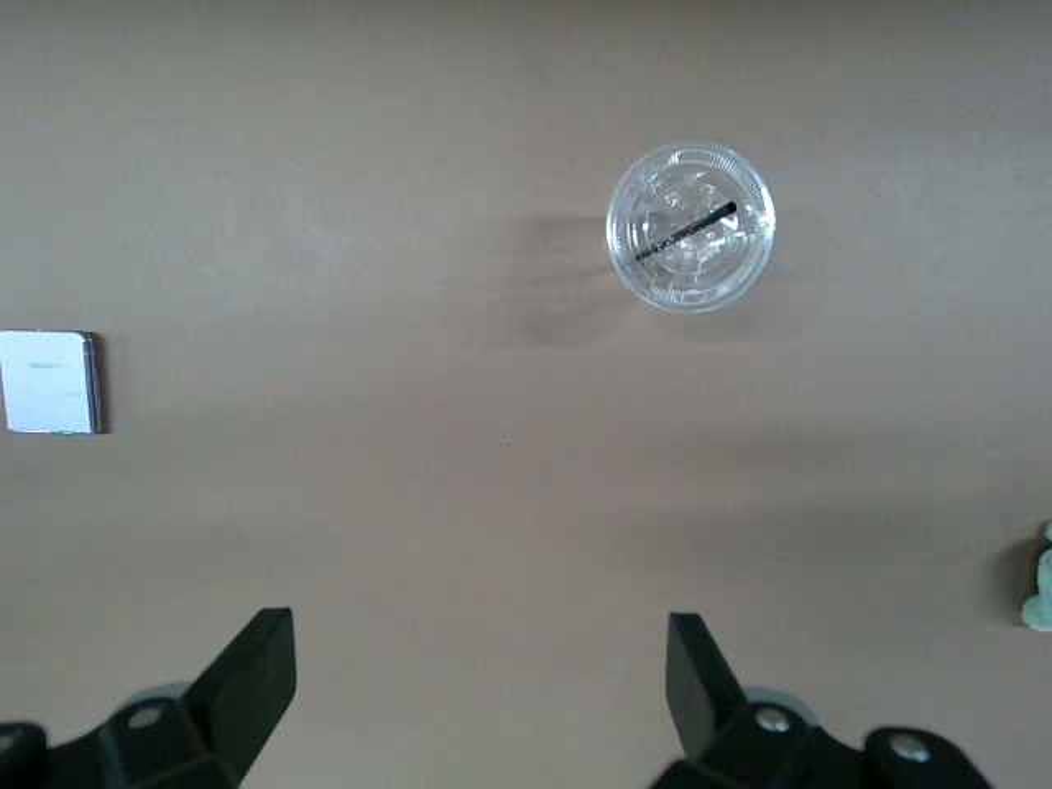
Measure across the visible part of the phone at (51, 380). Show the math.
True size ≈ 8.7 cm
Opposite edges: (51, 331), (51, 433)
Size in pixels = 433 - 331 = 102 px
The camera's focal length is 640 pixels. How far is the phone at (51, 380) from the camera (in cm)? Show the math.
Depth = focal length · true size / size in pixels = 640 · 8.7 / 102 = 54.6 cm
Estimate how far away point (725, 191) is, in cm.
36.8
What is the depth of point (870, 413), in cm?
52.5
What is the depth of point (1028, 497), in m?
0.532
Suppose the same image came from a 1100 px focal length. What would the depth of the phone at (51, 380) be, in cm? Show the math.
Depth = focal length · true size / size in pixels = 1100 · 8.7 / 102 = 93.8 cm
